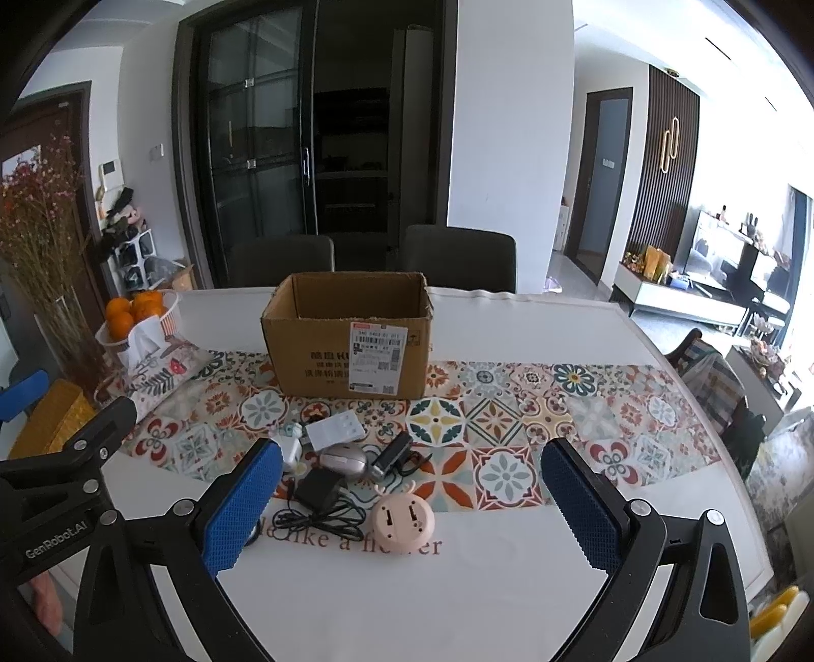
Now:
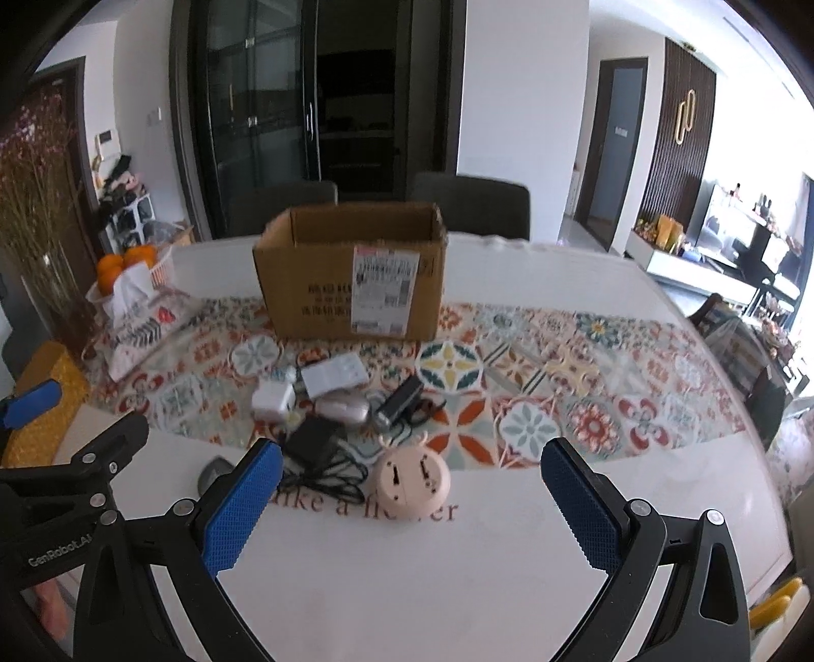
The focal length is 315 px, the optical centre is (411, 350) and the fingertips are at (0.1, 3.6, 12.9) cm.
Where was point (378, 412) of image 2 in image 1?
[373, 464]
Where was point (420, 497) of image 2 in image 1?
[409, 535]
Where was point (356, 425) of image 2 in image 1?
[355, 476]
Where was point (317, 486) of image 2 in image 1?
[323, 526]
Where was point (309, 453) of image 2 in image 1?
[316, 499]
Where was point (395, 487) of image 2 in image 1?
[388, 527]
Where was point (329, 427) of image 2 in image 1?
[333, 477]
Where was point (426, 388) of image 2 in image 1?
[414, 443]
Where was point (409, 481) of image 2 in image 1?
[400, 522]
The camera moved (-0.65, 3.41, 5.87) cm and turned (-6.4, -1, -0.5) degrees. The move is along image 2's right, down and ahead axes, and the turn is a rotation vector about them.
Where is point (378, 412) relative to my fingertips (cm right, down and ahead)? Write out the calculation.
Match in image 1: (373, 464)
Lens distortion: too large to triangulate
Depth ≈ 32.2 cm
Right of the camera = (x − centre x) × depth ÷ focal length = (378 − 411) × 32.2 ÷ 315 = -3.4 cm
Down from the camera = (y − centre y) × depth ÷ focal length = (412 − 350) × 32.2 ÷ 315 = 6.3 cm
From the fingertips = (right, down, depth) − fingertips = (-3.4, 6.3, 32.2) − (0.1, 3.6, 12.9) = (-3.5, 2.7, 19.3) cm
Between the fingers? no
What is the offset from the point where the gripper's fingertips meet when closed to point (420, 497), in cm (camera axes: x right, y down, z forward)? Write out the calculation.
Match in image 1: (409, 535)
Lens distortion: too large to triangulate
Depth ≈ 25.3 cm
Right of the camera ≈ 0.8 cm
Down from the camera ≈ 12.8 cm
From the fingertips = (right, down, depth) − fingertips = (0.8, 12.8, 25.3) − (0.1, 3.6, 12.9) = (0.7, 9.2, 12.4) cm
Between the fingers? no
